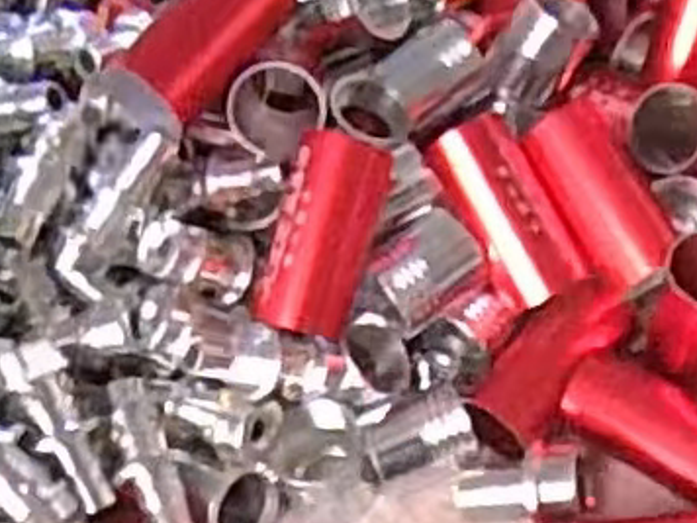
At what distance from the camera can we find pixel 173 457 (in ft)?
1.251

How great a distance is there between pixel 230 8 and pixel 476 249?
0.108m

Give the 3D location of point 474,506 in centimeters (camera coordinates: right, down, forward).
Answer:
(3.9, 7.6, 38.4)

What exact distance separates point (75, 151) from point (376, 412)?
0.124 m

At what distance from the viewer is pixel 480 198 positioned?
15.65 inches

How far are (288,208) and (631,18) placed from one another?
0.168 m

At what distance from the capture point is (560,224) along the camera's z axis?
1.284 feet

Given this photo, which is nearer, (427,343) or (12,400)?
(12,400)

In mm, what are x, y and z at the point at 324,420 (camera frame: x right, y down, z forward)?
(-7, 50, 393)

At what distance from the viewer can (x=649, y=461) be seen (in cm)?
38.7

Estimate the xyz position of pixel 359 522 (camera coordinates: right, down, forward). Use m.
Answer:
(0.004, 0.084, 0.402)

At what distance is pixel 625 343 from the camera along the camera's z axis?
409mm

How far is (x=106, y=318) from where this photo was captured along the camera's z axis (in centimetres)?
39.0

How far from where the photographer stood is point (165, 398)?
0.387 metres

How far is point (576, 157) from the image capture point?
0.395 metres

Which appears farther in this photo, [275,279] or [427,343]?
[427,343]

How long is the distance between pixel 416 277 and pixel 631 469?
9.2 centimetres

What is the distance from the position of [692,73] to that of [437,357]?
0.139 meters

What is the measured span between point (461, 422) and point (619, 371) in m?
0.058

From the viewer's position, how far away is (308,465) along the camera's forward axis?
1.334ft
